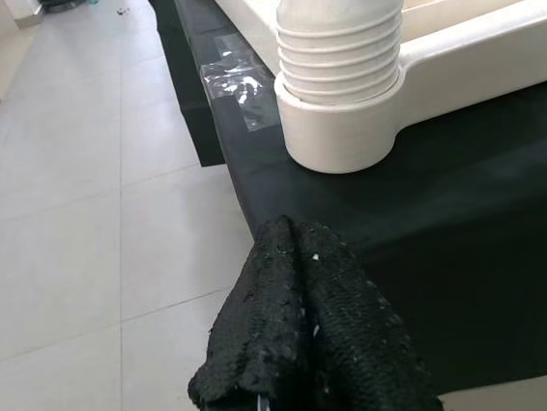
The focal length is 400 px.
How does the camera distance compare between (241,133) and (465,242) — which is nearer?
(465,242)

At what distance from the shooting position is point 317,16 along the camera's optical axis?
0.17 m

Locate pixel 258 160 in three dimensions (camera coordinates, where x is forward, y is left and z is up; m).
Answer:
(0.249, 0.010, 0.028)

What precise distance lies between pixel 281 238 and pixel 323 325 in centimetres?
2.3

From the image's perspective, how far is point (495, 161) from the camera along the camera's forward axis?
0.690 ft

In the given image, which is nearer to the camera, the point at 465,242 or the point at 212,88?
the point at 465,242

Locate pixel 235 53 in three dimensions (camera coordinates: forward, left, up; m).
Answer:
(0.368, 0.036, 0.142)

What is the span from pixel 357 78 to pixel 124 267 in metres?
1.07

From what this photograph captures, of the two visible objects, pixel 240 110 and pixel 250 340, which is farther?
pixel 240 110

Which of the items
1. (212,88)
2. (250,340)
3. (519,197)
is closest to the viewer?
(250,340)

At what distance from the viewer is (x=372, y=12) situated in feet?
0.54

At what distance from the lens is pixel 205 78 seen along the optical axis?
34.7 cm

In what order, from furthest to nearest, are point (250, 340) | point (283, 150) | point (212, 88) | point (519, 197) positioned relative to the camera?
point (212, 88) → point (283, 150) → point (519, 197) → point (250, 340)

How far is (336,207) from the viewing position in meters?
0.21

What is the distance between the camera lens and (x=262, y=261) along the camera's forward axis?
7.4cm

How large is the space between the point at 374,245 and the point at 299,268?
0.12 m

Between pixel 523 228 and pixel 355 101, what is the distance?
106mm

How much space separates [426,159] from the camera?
0.721 ft

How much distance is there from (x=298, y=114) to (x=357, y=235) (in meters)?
0.07

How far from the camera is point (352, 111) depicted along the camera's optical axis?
19.5 centimetres

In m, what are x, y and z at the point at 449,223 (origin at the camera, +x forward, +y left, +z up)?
(0.193, -0.086, -0.009)

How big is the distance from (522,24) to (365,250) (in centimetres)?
14.4

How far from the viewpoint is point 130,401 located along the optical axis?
2.839 feet
